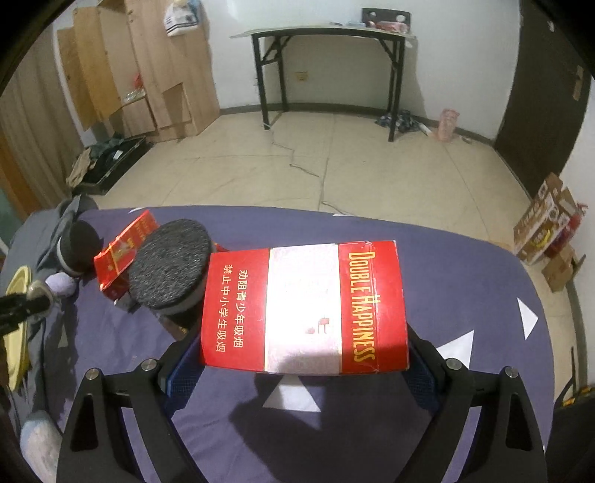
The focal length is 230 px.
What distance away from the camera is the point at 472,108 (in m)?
1.19

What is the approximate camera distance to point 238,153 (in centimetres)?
128.4

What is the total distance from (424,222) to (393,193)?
0.705 feet

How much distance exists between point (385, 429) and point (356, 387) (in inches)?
1.92

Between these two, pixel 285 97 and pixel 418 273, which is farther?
pixel 285 97

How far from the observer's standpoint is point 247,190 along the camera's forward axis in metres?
1.07

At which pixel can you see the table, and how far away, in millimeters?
(465, 268), 219 millimeters

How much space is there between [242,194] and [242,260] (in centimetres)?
102.1

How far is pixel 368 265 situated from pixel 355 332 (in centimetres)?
3.0

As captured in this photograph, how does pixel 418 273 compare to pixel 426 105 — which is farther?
pixel 426 105

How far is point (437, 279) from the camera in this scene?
8.43 inches

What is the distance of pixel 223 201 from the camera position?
1.04 m

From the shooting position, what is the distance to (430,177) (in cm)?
107.8

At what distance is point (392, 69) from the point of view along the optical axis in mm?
1156

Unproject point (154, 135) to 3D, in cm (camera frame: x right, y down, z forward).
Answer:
(-126.3, -102.5, 152.0)

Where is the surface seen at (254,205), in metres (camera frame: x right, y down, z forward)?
(-0.204, -0.217, 1.009)

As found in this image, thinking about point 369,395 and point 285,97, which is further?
point 285,97

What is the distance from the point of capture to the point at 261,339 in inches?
3.57
